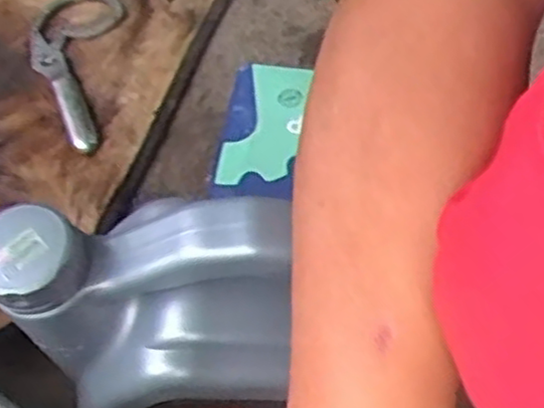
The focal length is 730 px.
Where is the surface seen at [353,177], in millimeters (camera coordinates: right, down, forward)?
(30, -10, 264)

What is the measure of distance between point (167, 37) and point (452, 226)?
0.601 meters

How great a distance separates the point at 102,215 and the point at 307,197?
0.442 metres

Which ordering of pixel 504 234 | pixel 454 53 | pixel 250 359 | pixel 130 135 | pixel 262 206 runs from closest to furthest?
pixel 504 234, pixel 454 53, pixel 262 206, pixel 250 359, pixel 130 135

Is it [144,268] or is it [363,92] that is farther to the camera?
[144,268]

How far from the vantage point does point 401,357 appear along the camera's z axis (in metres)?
0.252

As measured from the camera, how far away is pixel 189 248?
31.9cm

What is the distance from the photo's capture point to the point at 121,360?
1.187 ft

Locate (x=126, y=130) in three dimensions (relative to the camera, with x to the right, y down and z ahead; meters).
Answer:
(-0.142, -0.072, 0.721)

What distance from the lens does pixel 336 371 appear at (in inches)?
10.11

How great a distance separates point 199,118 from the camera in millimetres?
746

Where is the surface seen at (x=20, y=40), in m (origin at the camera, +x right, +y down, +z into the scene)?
(-0.276, -0.179, 0.819)

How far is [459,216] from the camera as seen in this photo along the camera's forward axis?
223 millimetres

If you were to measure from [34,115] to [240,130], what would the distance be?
0.937ft

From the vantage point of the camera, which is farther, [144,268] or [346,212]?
[144,268]

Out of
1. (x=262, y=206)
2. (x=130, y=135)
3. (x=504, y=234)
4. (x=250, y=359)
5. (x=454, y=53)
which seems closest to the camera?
(x=504, y=234)

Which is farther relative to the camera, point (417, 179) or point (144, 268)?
point (144, 268)

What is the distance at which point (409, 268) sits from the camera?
0.838 feet

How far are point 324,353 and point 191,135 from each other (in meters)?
0.500

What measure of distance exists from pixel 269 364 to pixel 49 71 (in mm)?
523

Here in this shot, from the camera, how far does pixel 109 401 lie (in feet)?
1.222

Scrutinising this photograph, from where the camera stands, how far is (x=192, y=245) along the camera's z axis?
318mm

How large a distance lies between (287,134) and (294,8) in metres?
0.270
